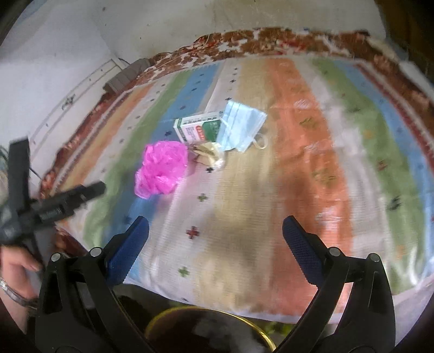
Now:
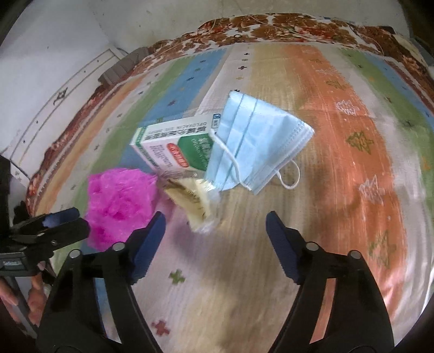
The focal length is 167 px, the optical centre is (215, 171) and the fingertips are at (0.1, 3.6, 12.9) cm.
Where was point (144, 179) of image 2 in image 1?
[181, 145]
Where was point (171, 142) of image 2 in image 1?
[198, 125]
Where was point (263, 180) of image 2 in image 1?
[246, 144]
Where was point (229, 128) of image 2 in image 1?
[228, 116]
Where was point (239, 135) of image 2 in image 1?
[232, 119]
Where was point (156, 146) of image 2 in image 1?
[189, 127]
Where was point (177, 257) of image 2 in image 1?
[201, 188]
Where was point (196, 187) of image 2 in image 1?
[212, 146]
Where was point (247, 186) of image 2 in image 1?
[238, 149]
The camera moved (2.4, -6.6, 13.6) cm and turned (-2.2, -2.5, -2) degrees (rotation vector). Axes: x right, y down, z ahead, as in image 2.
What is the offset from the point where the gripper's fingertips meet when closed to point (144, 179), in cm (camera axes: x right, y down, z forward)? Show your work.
Same point in image 1: (181, 145)
Lens distortion: too large to triangulate
Depth ≈ 15.3 cm
Right of the camera ≈ -6.9 cm
Down from the camera ≈ 0.7 cm
Offset = (right, down, depth) - fingertips = (-6.9, 0.7, 15.3) - (0.1, 3.6, 12.9) = (-7.0, -2.9, 2.4) cm
Would the fingertips close on that exact spot? no
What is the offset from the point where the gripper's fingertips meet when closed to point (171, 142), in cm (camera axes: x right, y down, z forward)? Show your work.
Same point in image 1: (198, 125)
Lens distortion: small
Without the rotation = (198, 125) rotated by (2.2, 2.5, 2) degrees = (207, 118)
Disparity in x = 207 - 171 = 36 px
Pixels from centre = 207 - 215 = -8 px
Depth = (focal length × move right - pixels from centre × move ahead) / disparity = (167 × 2.4 - (-8) × 13.6) / 36 = (400.8 - (-108.8)) / 36 = 509.6 / 36 = 14.2 cm
Right of the camera = (x - centre x) × depth / focal length = (171 - 215) × 14.2 / 167 = -3.7 cm
Down from the camera = (y - centre y) × depth / focal length = (142 - 171) × 14.2 / 167 = -2.5 cm
Offset = (right, down, depth) - fingertips = (-3.7, -2.5, 14.2) - (0.1, 3.6, 12.9) = (-3.8, -6.1, 1.3) cm
Would the fingertips close on that exact spot? no
